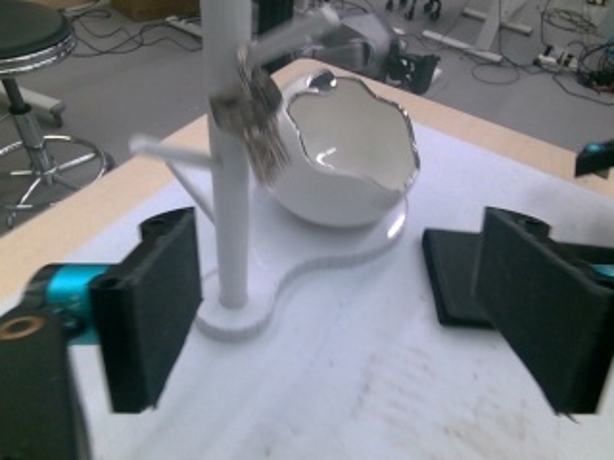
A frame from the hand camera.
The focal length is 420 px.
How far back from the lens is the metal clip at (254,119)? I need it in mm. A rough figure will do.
The metal clip at (254,119) is at a depth of 182 mm.

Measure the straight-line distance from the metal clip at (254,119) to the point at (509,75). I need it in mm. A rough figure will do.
Taking depth into account, the metal clip at (254,119) and the point at (509,75) are 2531 mm apart.

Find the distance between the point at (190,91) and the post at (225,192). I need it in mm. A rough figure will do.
The Euclidean distance from the point at (190,91) to the post at (225,192) measures 1749 mm.

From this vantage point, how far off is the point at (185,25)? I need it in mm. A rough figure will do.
As far as I can tell, the point at (185,25) is 2218 mm from the camera.

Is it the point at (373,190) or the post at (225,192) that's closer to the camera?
Comparing the point at (373,190) and the post at (225,192), the smaller distance from the camera belongs to the post at (225,192).

